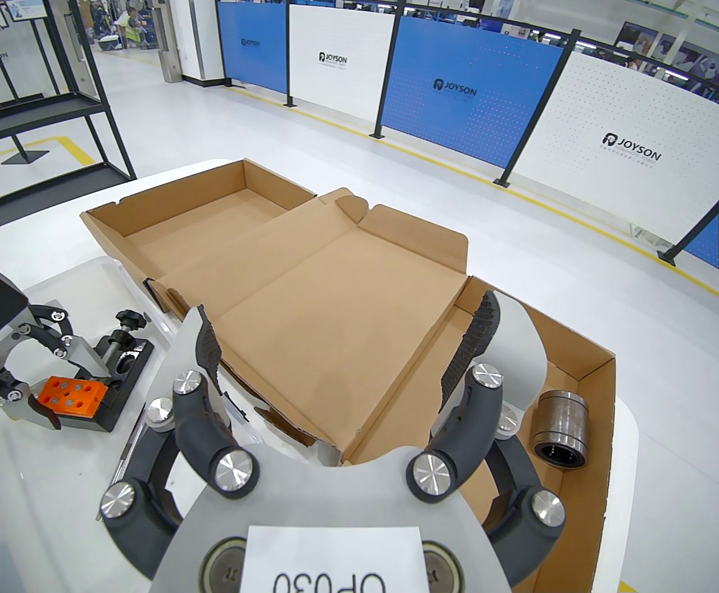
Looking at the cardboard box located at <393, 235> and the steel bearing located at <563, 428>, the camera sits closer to the steel bearing.
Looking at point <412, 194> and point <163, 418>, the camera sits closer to point <163, 418>.
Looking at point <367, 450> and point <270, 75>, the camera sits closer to point <367, 450>.
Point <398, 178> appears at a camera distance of 2.26 m.
